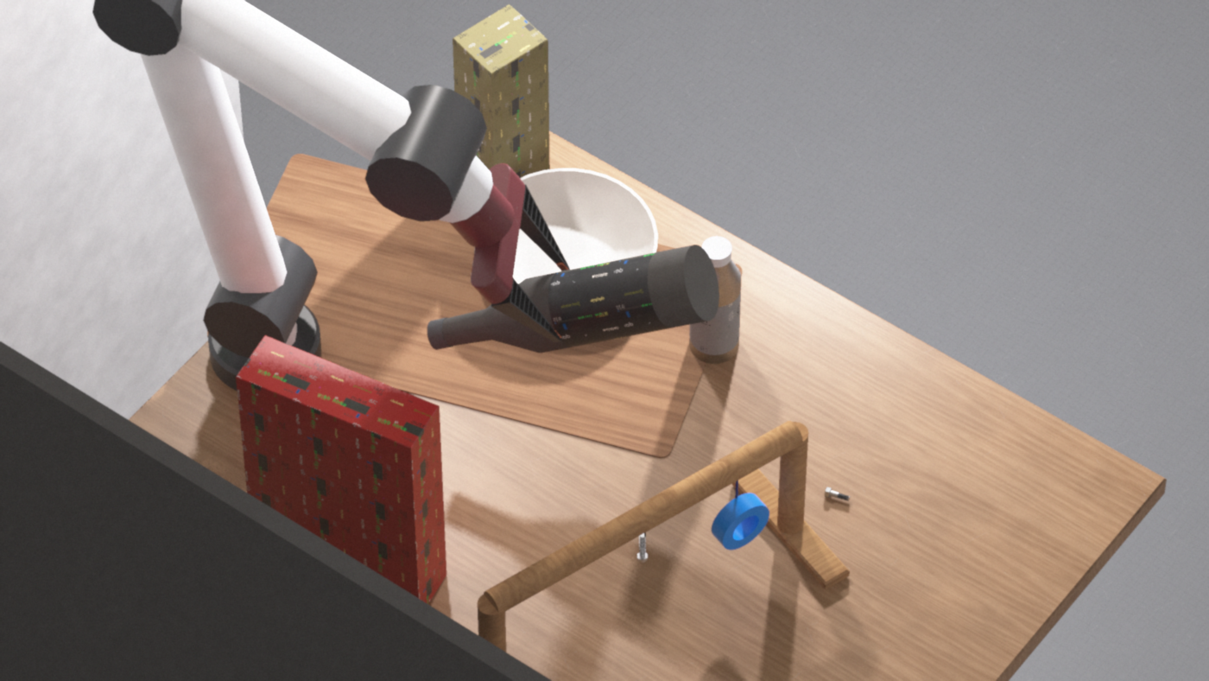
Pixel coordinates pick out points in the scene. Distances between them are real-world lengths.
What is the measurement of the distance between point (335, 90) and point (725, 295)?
1.825ft

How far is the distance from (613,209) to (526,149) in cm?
11.2

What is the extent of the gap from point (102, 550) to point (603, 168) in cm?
85.9

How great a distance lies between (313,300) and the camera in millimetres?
5123

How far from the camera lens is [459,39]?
5.07 meters

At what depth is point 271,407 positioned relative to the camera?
471.9cm

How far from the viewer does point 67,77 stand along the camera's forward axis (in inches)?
208.72

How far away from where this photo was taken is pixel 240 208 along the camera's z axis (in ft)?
15.96

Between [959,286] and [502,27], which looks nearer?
[502,27]

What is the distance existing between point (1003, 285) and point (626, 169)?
1.682 ft

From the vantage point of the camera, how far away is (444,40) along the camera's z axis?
21.174 feet

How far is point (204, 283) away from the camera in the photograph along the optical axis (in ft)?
19.05

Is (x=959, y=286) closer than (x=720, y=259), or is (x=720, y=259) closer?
(x=720, y=259)

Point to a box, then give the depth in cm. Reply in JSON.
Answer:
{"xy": [507, 89], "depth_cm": 507.8}

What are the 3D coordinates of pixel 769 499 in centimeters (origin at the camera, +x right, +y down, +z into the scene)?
(16.7, 16.1, 495.0)

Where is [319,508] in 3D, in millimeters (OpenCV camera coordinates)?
(-279, 165, 4813)

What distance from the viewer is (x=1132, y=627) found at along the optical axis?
5.87 metres

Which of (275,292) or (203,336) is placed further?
(203,336)
